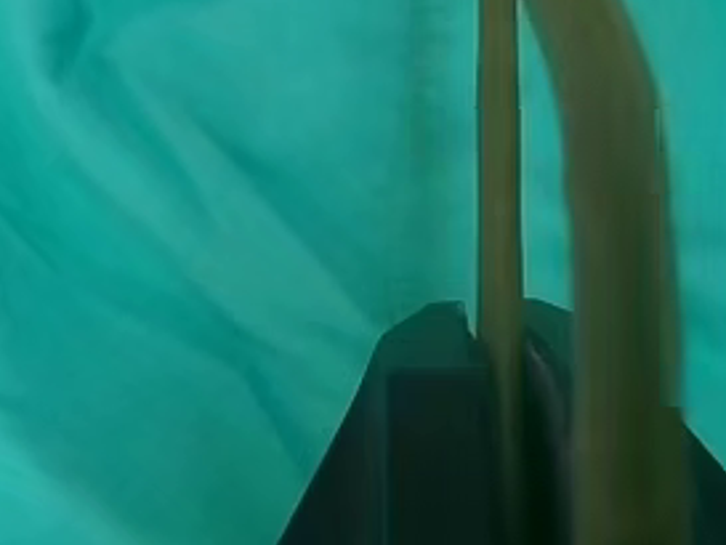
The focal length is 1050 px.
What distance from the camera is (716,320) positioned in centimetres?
16.5

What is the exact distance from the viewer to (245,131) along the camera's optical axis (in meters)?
0.18

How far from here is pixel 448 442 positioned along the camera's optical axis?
2.85 inches

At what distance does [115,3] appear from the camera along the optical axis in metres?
0.20

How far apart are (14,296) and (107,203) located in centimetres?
2.3

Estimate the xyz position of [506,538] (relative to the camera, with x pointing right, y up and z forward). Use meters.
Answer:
(0.010, -0.018, 0.070)

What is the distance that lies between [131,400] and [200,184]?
0.04 m

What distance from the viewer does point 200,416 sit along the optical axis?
176mm

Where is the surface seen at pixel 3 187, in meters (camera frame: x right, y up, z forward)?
(-0.065, 0.016, 0.193)

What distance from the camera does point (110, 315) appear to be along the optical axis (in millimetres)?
183

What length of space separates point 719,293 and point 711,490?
100 mm

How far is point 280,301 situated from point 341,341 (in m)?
0.01

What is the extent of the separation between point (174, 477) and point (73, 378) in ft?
0.08

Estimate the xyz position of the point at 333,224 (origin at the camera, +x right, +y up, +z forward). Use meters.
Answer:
(-0.005, 0.008, 0.178)

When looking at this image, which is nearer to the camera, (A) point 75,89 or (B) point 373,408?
(B) point 373,408

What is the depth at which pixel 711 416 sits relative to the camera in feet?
0.53

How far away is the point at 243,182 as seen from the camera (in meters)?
0.18

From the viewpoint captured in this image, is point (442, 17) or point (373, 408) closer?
point (373, 408)

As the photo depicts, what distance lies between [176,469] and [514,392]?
0.10 m

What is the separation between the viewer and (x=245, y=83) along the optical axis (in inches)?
7.37
